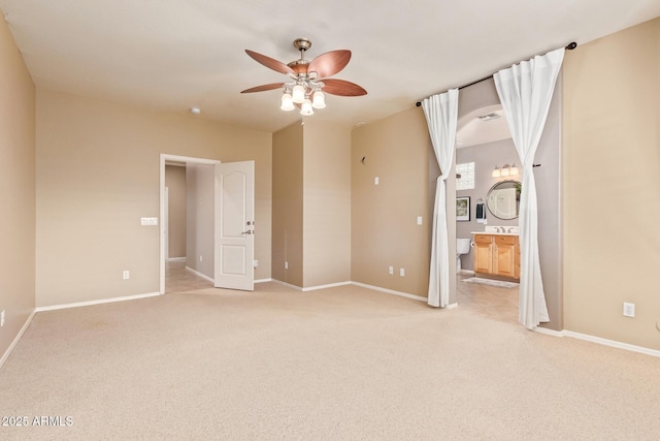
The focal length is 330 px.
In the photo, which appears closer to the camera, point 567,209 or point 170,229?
point 567,209

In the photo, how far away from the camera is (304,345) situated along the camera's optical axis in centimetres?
301

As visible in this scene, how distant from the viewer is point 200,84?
4031 mm

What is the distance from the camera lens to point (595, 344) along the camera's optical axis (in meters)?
3.03

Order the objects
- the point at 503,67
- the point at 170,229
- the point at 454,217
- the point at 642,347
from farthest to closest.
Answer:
1. the point at 170,229
2. the point at 454,217
3. the point at 503,67
4. the point at 642,347

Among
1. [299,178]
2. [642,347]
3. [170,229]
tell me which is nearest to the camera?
[642,347]

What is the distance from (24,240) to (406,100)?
4.86 metres

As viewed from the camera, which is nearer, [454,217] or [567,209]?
[567,209]

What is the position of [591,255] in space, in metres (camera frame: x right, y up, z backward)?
(2.47, -0.33, -3.13)

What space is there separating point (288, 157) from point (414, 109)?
88.2 inches

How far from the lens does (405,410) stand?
1.97m

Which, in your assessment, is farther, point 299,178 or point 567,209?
point 299,178

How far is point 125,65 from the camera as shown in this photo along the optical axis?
357 cm

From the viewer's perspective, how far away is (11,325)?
9.61 ft

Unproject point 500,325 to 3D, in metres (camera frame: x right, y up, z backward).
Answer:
(1.84, -1.13, -3.57)

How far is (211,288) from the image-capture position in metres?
5.53

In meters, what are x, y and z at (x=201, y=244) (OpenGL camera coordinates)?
(-2.65, -0.49, -6.86)

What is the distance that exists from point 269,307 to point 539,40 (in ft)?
13.6

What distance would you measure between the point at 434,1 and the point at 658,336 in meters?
3.28

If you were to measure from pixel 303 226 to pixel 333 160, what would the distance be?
1.30 metres

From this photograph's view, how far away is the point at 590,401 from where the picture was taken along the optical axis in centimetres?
206

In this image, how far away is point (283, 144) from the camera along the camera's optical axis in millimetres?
5957

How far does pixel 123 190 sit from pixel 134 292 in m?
1.50
